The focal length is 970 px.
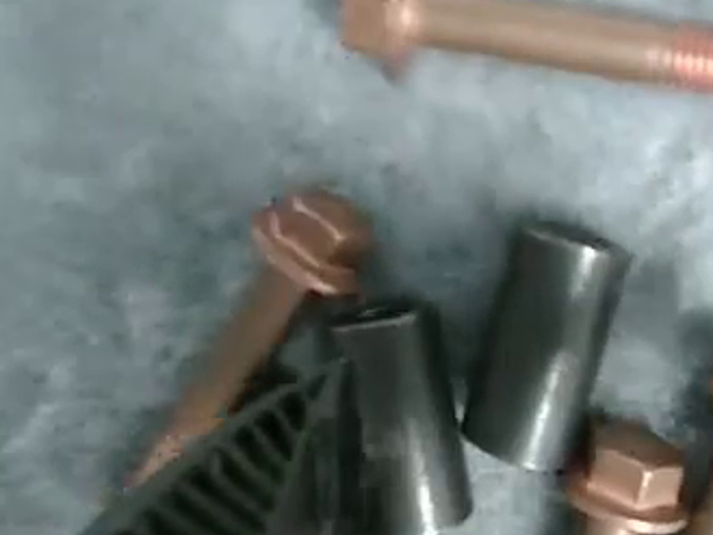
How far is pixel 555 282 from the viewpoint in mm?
137

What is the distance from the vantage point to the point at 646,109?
14.3cm

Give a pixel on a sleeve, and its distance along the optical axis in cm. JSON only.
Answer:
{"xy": [551, 347], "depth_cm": 13.8}

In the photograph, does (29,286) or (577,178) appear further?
(29,286)

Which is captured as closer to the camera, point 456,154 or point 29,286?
point 456,154

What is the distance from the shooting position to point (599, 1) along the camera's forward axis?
0.14m

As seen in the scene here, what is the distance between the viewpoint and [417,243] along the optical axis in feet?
0.51

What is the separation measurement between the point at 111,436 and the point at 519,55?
0.10 metres

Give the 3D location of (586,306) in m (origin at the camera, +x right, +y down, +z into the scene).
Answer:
(0.032, 0.006, 0.137)

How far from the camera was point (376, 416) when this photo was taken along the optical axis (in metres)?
0.15

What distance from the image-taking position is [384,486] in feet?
0.49

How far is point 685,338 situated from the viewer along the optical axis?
0.15 m

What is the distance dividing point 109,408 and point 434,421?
6.0 cm

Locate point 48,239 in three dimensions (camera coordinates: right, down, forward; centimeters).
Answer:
(-5.3, -0.5, 17.2)

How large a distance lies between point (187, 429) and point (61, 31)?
69 millimetres

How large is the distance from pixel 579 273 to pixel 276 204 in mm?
47

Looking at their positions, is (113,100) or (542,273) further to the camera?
(113,100)

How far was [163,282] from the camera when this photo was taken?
167 millimetres
